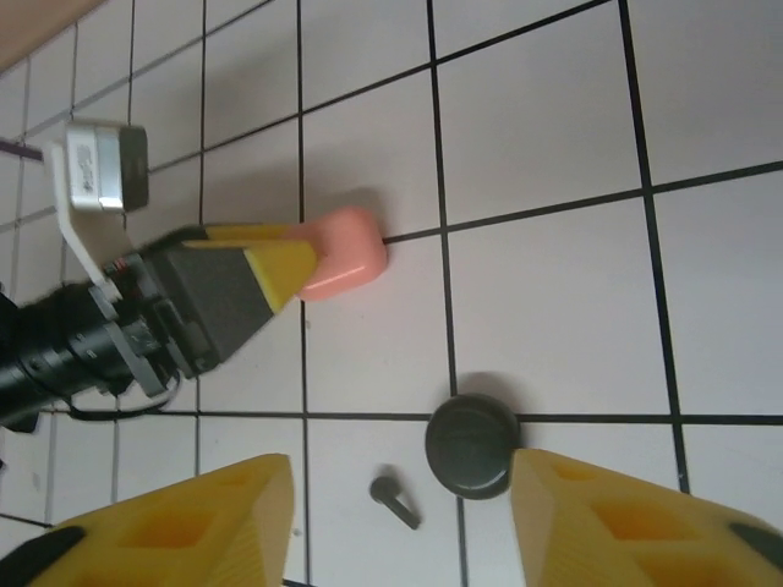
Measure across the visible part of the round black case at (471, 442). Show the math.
Actual size: about 4.9 cm
Endpoints: (457, 495), (484, 396)
Size in pixels = sqrt((484 - 457)^2 + (495 - 396)^2) = 103 px
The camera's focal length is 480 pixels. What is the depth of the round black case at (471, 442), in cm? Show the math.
Depth = focal length * actual size / size in pixels = 480 * 4.9 / 103 = 22.8 cm
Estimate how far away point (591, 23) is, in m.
0.24
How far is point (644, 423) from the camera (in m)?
0.21
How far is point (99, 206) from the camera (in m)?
0.22
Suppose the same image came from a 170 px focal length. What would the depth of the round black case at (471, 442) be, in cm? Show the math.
Depth = focal length * actual size / size in pixels = 170 * 4.9 / 103 = 8.1 cm
